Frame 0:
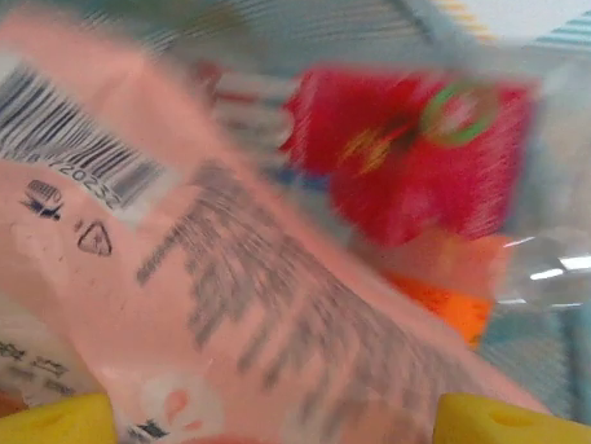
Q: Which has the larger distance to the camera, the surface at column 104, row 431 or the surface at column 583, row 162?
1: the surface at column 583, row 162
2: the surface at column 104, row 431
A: 1
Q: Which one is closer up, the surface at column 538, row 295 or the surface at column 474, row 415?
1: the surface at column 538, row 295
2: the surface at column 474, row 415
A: 2
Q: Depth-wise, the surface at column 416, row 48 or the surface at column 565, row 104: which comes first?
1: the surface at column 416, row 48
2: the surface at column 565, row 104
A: 1
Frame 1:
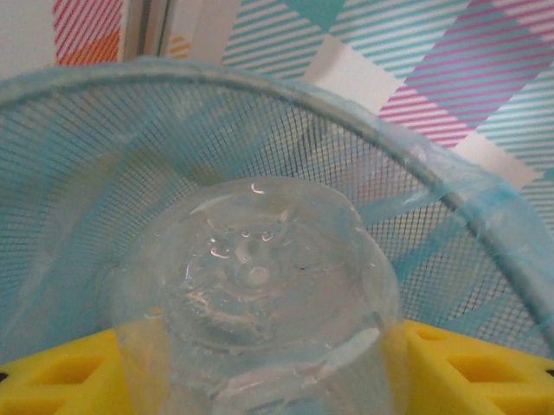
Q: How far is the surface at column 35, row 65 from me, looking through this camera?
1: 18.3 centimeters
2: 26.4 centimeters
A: 2
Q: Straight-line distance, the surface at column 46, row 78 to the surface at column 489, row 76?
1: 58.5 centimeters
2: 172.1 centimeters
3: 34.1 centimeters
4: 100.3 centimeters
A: 3
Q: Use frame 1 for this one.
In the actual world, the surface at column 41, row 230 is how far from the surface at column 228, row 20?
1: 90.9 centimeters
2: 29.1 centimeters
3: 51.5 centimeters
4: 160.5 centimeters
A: 2
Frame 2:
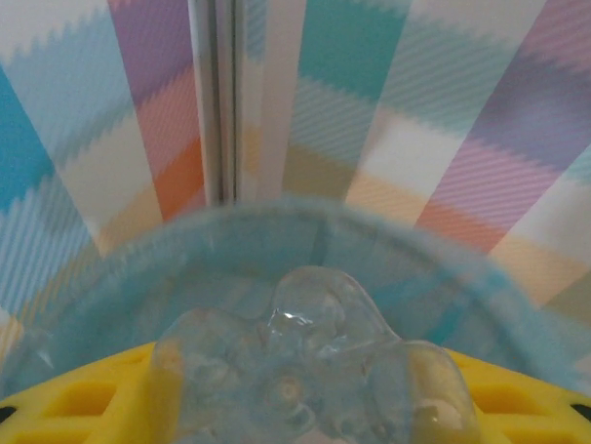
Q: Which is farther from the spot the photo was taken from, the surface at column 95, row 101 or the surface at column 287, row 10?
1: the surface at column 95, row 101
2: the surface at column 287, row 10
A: 2
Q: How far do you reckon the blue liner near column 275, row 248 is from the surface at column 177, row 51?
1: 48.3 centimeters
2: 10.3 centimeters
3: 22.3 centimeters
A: 3
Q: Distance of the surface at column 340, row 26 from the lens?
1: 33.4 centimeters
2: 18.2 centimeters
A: 1
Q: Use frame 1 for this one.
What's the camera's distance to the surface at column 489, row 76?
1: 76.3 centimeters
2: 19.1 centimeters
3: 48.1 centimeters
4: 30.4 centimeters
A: 4
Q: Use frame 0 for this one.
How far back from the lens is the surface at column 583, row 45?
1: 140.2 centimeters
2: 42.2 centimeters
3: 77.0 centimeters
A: 2
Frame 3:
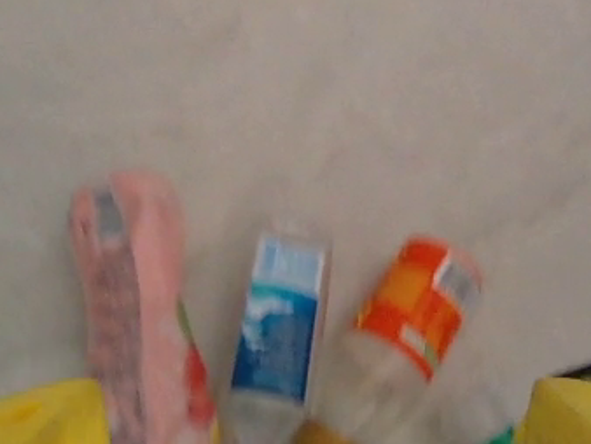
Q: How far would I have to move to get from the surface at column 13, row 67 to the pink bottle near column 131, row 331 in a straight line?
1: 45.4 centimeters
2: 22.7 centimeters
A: 2
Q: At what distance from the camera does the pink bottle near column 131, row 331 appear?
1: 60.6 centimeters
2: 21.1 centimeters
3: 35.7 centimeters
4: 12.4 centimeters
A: 3
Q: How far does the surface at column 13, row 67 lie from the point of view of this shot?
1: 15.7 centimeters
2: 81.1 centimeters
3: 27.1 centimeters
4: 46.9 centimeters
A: 4
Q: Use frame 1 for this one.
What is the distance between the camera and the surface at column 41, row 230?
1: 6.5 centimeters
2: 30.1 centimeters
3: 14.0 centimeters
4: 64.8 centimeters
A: 3
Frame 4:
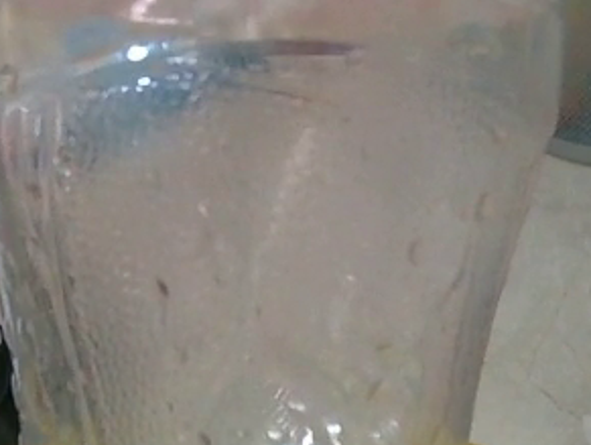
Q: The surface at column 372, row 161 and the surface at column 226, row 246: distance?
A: 1.4 centimeters
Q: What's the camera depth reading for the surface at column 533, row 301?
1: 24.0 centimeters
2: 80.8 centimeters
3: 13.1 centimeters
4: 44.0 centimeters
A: 4
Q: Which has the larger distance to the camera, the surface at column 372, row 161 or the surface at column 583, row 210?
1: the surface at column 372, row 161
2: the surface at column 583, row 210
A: 2
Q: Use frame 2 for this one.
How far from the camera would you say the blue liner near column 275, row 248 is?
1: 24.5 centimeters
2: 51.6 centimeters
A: 1
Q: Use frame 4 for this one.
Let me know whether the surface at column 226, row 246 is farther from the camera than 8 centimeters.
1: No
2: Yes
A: 1
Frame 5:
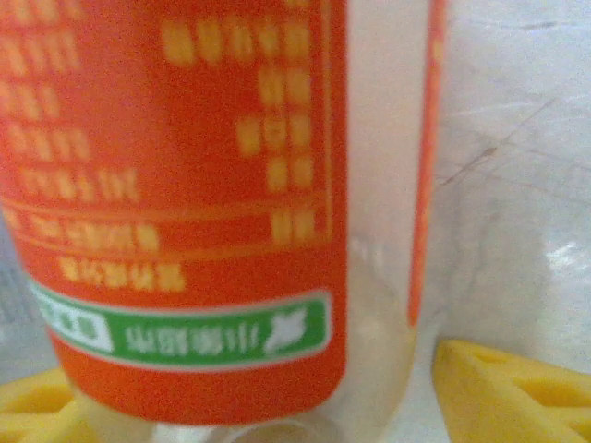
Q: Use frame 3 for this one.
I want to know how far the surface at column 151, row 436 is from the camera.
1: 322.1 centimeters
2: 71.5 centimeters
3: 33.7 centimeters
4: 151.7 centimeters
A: 3
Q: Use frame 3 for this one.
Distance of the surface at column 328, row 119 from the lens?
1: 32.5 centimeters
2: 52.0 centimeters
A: 2
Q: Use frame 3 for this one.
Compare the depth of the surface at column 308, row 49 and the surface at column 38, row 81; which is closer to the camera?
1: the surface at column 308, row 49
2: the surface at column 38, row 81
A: 2
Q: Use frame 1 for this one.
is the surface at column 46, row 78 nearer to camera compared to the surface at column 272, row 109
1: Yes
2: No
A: 1
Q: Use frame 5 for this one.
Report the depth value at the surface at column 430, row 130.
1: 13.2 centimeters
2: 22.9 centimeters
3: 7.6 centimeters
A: 3
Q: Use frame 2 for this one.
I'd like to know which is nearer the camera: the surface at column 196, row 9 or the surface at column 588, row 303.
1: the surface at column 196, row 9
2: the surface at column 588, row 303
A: 1
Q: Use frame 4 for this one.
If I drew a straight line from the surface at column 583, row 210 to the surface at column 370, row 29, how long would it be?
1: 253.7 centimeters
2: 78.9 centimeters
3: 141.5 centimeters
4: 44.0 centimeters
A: 4
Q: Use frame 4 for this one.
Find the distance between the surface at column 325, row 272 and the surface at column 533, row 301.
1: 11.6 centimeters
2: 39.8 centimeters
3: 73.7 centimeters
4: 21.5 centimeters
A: 2
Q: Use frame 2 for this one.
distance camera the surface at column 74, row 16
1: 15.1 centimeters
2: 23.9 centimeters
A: 2
